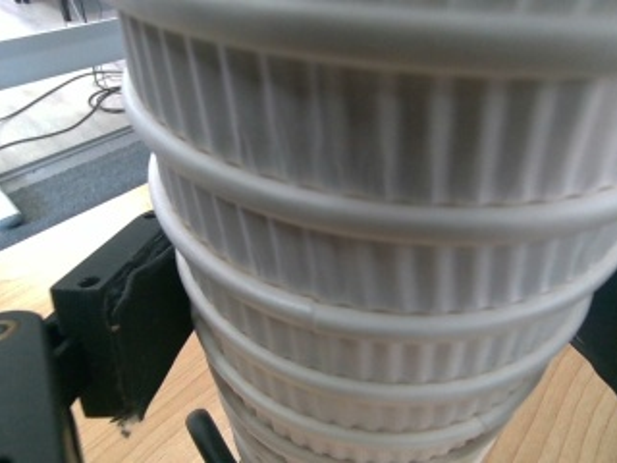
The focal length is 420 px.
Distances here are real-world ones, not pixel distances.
- the point at [10, 222] to the point at [168, 120] straight line: 150.0 cm
- the point at [224, 348] to the point at [116, 134] straight line: 188.2 cm
- the point at [257, 375] to the point at [332, 288] straight line: 2.7 cm
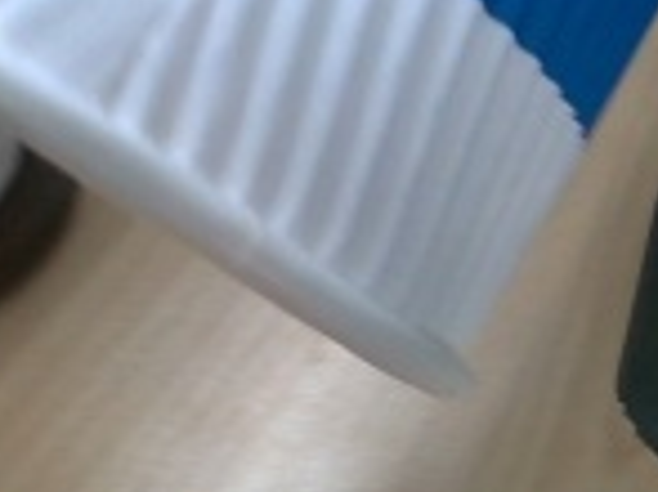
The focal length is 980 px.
- the point at [55, 275] to the point at [105, 328] straight line: 2.0 cm
- the point at [588, 391] to the point at [15, 342] straight line: 11.5 cm
- the point at [123, 261] to the point at [499, 485] straight line: 9.2 cm
